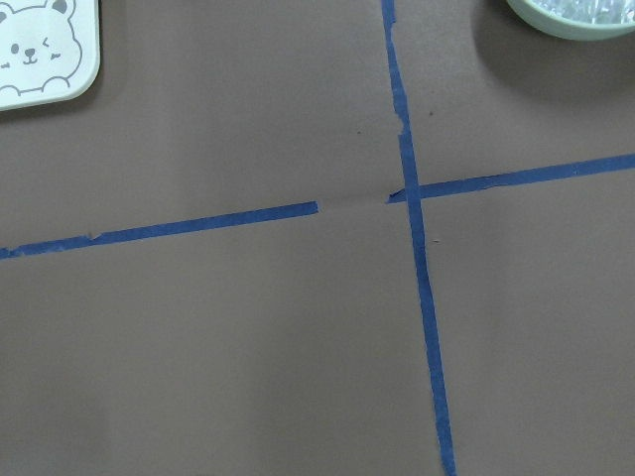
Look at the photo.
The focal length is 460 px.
From the lens, point [565, 84] is about thirty-three centimetres away.
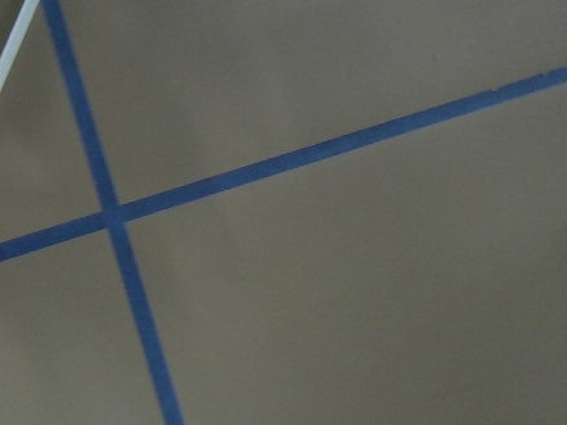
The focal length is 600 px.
From the lens, point [397, 168] is about thirty-five centimetres away.
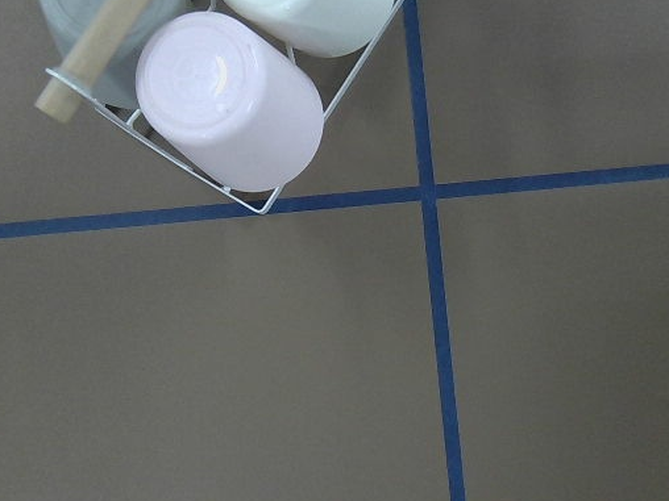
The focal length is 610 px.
From the lens, point [141, 100] is about twenty-five centimetres away.
